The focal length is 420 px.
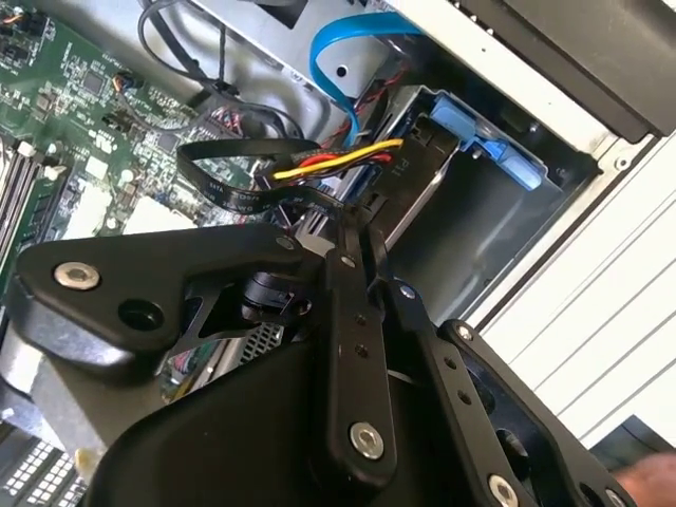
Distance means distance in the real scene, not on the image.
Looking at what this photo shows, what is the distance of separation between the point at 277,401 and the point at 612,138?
0.449 feet

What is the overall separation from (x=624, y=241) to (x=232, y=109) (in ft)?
1.040

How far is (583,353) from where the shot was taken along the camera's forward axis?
1.222ft

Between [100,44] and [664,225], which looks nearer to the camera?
[100,44]

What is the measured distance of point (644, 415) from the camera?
53.0 centimetres

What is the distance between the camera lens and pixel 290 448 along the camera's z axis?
0.213ft

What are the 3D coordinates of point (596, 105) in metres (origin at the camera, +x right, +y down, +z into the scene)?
(0.083, -0.048, 0.133)

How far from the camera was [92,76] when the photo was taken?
0.910ft

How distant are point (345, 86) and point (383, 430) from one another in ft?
0.560

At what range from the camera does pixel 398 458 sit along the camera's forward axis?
0.230 feet

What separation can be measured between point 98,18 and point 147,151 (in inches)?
3.52

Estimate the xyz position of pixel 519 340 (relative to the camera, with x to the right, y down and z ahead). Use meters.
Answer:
(0.162, 0.078, 0.369)

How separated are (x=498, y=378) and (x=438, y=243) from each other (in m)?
0.138

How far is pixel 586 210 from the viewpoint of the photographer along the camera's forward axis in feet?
0.489

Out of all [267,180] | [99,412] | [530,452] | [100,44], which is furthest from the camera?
[100,44]

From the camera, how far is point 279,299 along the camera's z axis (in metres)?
0.109

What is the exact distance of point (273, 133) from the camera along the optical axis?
0.293m

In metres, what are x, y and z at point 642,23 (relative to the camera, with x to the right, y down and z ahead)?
(0.093, -0.070, 0.126)

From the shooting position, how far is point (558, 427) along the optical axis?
9.0cm

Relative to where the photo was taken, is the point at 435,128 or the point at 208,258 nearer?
the point at 208,258

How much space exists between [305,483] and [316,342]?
32 mm

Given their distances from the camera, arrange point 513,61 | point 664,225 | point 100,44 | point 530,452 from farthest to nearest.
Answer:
point 664,225
point 100,44
point 513,61
point 530,452

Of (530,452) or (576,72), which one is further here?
(576,72)
